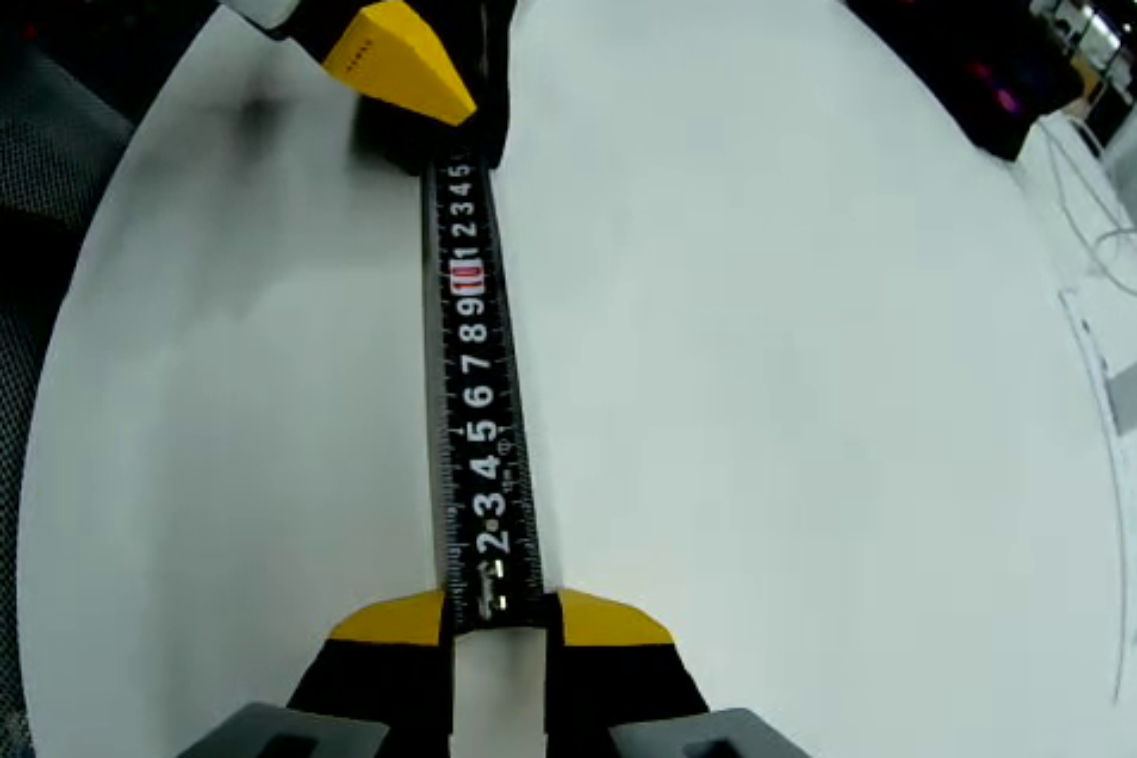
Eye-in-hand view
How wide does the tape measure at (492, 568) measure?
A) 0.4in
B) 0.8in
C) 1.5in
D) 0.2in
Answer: B) 0.8in
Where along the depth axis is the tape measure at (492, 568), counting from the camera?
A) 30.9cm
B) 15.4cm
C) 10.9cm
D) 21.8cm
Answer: C) 10.9cm
